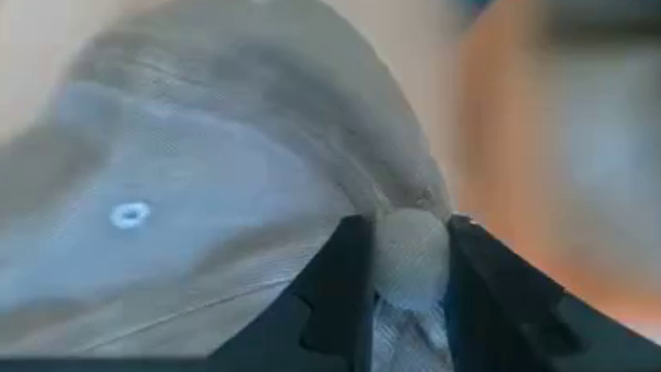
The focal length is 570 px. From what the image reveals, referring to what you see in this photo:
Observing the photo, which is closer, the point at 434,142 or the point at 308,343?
the point at 308,343

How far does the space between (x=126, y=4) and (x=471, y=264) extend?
217 mm

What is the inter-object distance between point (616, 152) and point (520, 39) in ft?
0.25

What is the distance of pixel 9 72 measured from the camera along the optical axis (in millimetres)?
223

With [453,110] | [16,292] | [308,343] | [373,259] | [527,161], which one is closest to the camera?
[308,343]

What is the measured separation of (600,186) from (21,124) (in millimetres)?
268

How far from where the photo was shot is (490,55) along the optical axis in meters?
0.30

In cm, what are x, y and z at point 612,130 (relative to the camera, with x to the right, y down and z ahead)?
(14.2, -2.8, 28.0)

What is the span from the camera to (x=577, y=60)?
0.29 meters

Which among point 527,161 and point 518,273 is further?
point 527,161

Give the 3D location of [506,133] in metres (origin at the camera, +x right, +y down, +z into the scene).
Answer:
(0.087, -0.026, 0.279)

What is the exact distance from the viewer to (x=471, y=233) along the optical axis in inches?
3.80

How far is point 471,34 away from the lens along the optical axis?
0.32 meters

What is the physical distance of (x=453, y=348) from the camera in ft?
0.30

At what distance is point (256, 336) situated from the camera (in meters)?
0.06

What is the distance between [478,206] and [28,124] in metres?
0.21

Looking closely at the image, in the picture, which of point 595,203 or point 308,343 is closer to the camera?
point 308,343

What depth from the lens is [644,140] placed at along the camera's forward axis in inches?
10.80

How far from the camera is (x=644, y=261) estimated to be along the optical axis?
0.932 ft

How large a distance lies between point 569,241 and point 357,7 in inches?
6.61

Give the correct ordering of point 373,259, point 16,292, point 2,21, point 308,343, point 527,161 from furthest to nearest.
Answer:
point 527,161, point 2,21, point 16,292, point 373,259, point 308,343

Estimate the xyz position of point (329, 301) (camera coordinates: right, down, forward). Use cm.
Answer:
(0.0, 1.5, 7.3)

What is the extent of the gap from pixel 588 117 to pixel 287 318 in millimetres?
260
